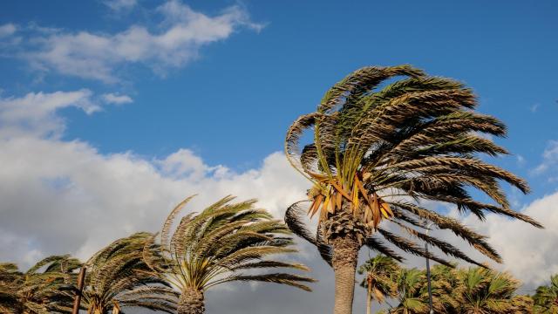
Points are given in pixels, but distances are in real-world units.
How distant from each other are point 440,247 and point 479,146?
3.41 metres

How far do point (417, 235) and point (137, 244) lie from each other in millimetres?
13807

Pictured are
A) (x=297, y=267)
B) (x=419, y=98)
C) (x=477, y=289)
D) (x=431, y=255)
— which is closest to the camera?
(x=419, y=98)

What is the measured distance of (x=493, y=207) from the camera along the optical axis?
14656mm

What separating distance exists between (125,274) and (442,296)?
57.6 feet

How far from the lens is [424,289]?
3200cm

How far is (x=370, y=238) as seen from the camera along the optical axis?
17375 mm

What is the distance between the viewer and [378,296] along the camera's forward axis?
34531mm

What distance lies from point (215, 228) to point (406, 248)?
7120mm

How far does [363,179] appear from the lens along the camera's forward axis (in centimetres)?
1501

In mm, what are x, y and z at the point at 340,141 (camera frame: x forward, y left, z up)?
(15000, -1641, 407)

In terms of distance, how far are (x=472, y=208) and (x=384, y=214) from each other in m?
2.60

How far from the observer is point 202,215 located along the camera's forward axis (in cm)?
2114

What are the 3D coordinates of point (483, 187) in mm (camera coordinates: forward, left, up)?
(14422, -5249, -772)

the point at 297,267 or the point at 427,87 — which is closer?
the point at 427,87

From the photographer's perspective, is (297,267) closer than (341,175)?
No

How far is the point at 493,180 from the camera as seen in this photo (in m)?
14.7

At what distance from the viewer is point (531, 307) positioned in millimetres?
30719

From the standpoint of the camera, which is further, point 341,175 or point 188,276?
point 188,276

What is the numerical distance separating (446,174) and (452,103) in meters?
1.85

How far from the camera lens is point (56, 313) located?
29922 millimetres

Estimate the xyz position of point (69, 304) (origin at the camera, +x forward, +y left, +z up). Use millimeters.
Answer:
(29812, 11128, -7843)

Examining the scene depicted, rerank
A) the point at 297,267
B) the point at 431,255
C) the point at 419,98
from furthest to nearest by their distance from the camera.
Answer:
the point at 297,267 > the point at 431,255 > the point at 419,98
